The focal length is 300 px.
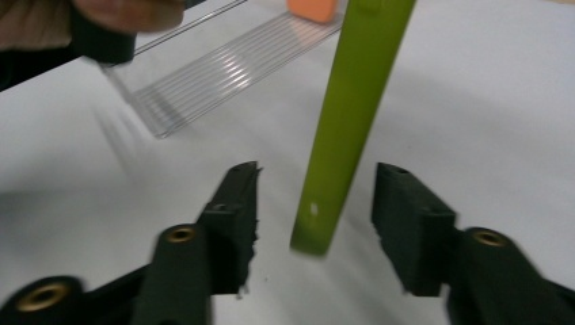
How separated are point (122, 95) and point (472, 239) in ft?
1.132

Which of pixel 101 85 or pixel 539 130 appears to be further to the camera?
pixel 101 85

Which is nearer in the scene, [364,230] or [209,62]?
[364,230]

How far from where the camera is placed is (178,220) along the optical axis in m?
0.195

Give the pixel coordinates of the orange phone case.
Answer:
(312, 7)

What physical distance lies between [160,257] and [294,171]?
0.147 m

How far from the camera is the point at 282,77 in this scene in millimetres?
281

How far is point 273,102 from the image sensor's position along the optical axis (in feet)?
0.851

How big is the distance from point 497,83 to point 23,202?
386 mm

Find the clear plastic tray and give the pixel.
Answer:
(204, 81)

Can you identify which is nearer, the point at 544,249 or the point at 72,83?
the point at 544,249

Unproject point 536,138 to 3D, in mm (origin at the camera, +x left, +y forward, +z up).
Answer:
(-158, 185, 16)

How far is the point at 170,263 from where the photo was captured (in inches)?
2.39

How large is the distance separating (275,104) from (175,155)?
94 mm

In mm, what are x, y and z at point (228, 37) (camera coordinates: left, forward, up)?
(71, 359, 154)

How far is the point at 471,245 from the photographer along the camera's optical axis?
0.062 m

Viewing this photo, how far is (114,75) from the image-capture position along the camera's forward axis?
0.349 meters

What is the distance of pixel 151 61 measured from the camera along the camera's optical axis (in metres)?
0.356

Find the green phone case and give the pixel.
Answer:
[349,115]

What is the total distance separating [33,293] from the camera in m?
0.056
